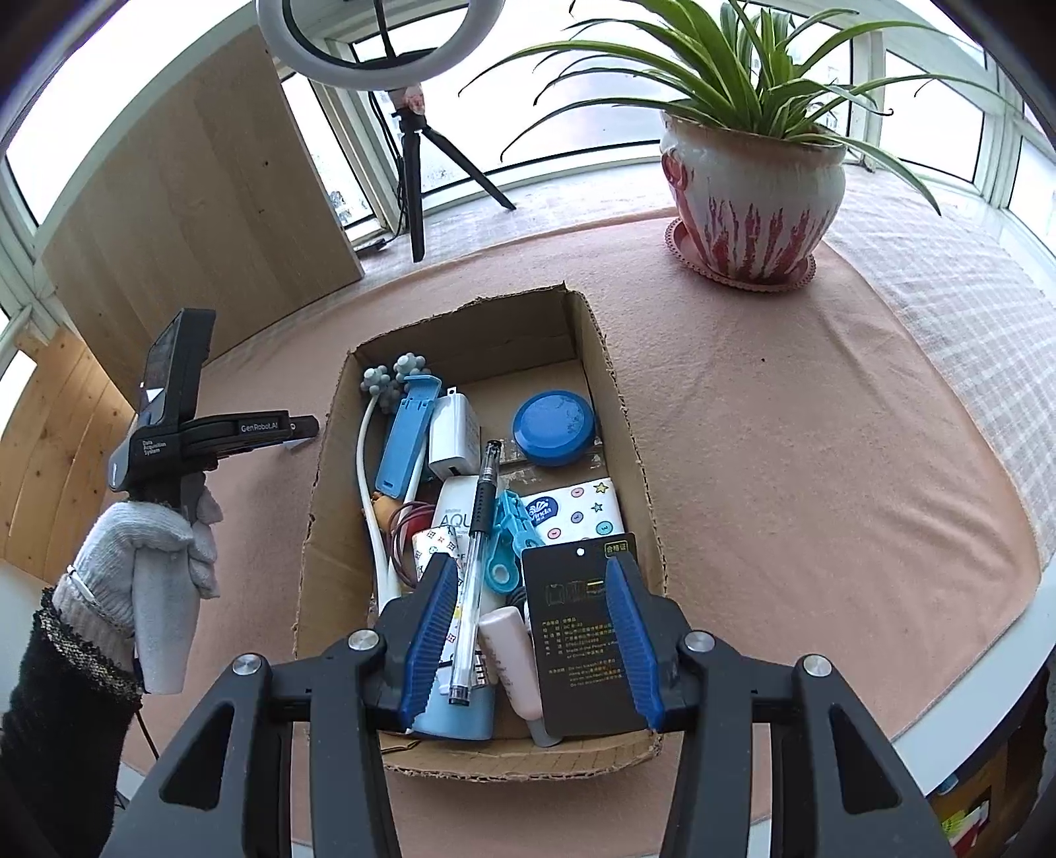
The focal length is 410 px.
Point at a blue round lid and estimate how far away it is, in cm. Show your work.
Position in the image: (554, 428)
Endpoints: (515, 441), (594, 415)
Size in pixels = √((594 - 515)² + (441 - 415)²) = 83 px
Physical size ≈ 5.0 cm
Depth = focal length × physical size / size in pixels = 410 × 5.0 / 83 = 24.7 cm
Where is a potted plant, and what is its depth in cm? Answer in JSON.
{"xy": [753, 198], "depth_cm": 21.1}
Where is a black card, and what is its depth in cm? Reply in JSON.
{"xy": [581, 634], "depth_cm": 16.2}
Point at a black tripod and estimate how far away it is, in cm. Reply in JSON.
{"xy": [416, 171], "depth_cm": 37.0}
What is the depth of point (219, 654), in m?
0.233
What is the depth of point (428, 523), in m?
0.229
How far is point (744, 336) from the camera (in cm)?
27.6
